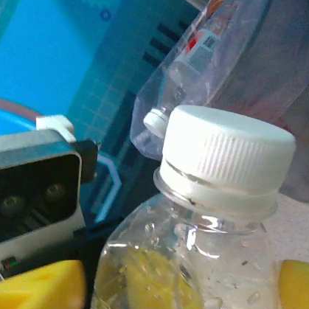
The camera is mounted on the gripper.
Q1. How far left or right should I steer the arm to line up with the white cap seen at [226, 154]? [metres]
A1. Right: 0.012 metres

